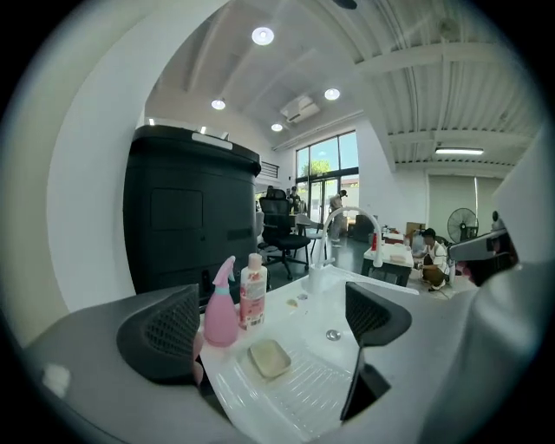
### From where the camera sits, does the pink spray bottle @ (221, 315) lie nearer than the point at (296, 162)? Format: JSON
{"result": true}

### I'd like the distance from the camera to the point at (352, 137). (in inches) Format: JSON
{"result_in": 170.9}

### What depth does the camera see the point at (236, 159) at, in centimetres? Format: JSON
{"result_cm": 42.1}

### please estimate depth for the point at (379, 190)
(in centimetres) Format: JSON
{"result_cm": 371.1}

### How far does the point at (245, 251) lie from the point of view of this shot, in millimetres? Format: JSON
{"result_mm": 520}

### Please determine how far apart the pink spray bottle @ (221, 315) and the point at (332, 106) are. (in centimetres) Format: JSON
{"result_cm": 663.0}

